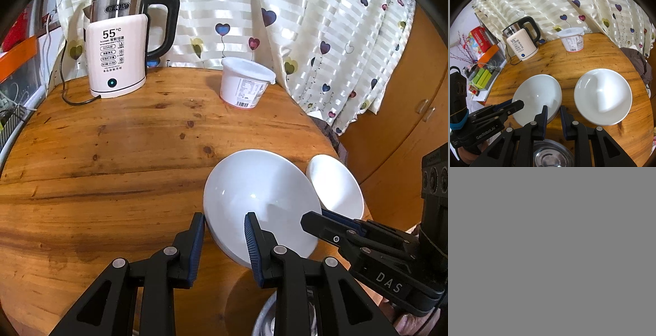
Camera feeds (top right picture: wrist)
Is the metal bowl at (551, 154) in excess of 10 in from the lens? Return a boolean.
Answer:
false
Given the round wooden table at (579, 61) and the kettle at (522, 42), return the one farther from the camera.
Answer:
kettle
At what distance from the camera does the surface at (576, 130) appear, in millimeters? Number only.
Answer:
67
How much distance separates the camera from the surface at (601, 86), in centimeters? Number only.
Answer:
14.4
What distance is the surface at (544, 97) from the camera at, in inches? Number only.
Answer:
6.8
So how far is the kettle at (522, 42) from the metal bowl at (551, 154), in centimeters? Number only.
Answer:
47.8
